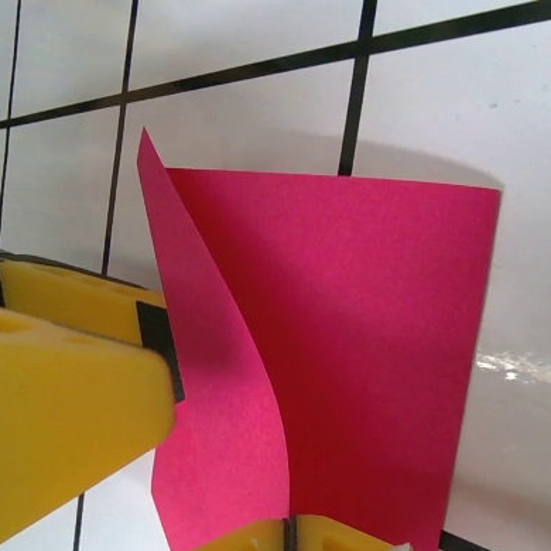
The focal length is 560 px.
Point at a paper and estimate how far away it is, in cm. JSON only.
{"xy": [325, 295], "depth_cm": 12.2}
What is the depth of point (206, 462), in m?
0.133
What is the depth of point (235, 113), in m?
0.152
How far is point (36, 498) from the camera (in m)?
0.084
